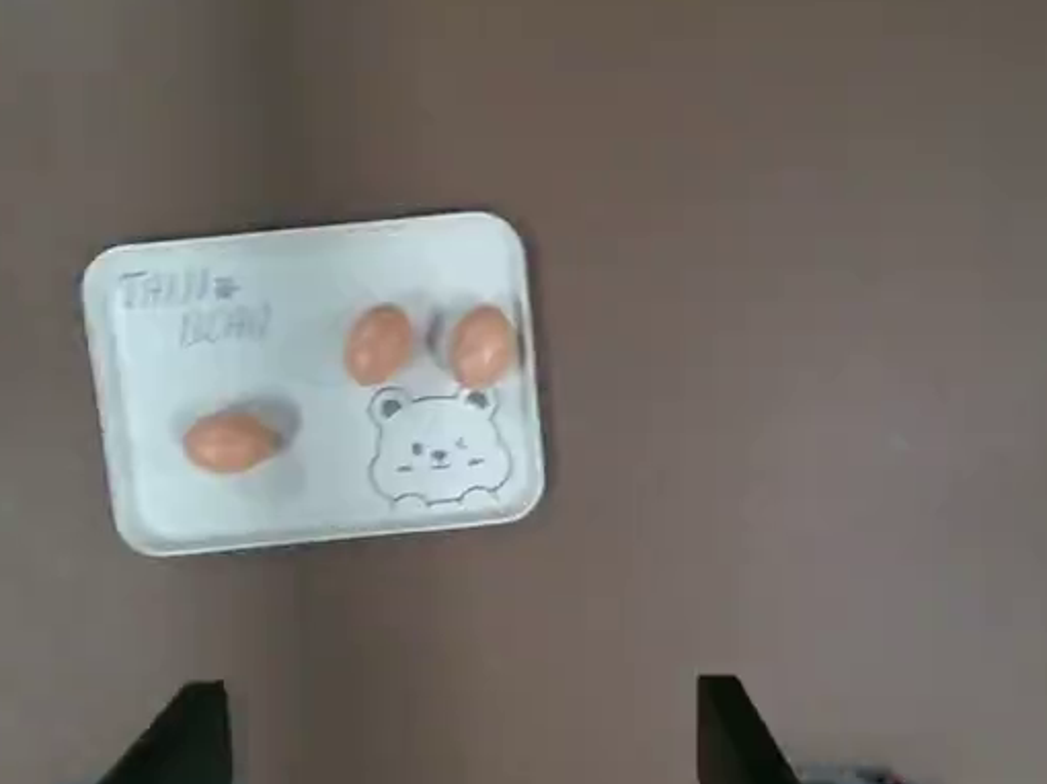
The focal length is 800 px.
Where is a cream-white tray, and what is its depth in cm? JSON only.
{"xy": [296, 503], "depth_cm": 57.6}
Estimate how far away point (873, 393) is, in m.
0.580
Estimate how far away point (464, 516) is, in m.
0.579
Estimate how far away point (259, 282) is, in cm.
56.2
